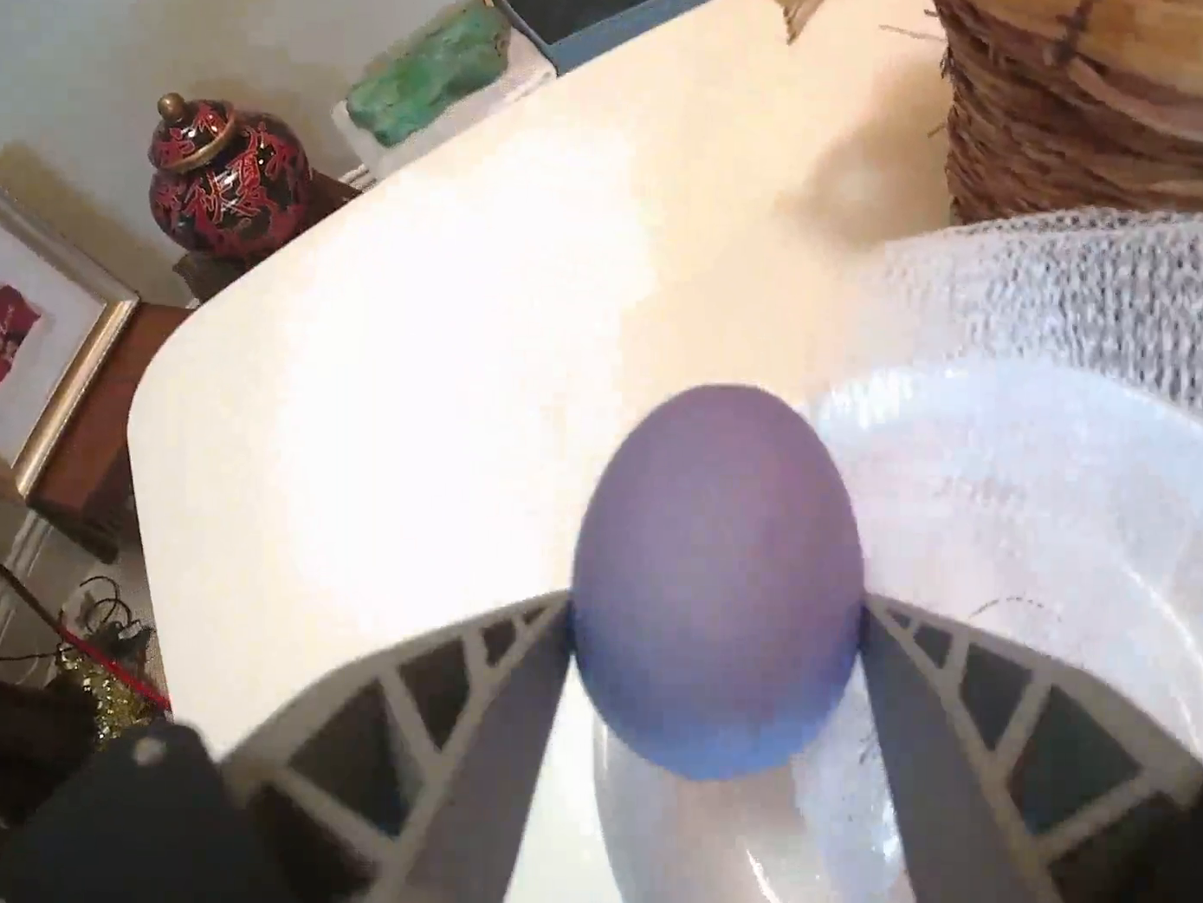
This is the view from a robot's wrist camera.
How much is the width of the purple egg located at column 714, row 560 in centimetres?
roughly 4.3 cm
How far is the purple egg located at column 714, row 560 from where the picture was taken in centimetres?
That's 11.4 cm.
